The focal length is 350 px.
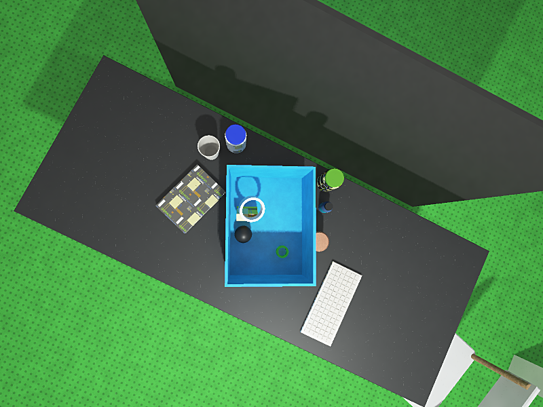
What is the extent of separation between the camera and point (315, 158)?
231.5 centimetres

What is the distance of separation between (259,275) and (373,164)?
39.07 inches

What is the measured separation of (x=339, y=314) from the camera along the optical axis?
134.9cm

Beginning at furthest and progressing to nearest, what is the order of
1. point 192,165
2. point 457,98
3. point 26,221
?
point 26,221
point 192,165
point 457,98

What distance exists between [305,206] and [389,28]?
1.82 meters

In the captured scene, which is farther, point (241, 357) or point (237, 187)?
point (241, 357)

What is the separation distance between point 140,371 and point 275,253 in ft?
4.59

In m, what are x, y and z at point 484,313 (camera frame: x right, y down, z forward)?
(1.447, 0.743, 2.343)

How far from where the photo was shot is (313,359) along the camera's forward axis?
7.287ft

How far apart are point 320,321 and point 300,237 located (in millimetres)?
331

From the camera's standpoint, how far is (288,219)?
137.2 cm

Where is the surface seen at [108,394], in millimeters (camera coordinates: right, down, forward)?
(-988, 1161, 2100)

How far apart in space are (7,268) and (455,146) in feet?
8.23

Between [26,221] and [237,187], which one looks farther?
[26,221]

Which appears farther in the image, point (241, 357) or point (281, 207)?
point (241, 357)

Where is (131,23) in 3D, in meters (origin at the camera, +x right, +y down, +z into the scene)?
(-0.921, -1.184, 2.270)

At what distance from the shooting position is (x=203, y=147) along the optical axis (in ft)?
4.34

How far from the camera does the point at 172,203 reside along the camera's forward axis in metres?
1.31

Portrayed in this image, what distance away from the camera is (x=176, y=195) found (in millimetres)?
1314

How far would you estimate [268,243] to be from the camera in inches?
53.48

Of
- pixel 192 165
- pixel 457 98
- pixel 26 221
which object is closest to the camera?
pixel 457 98

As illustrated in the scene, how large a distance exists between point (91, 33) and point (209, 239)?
179.4 centimetres

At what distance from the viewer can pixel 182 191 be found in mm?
1317
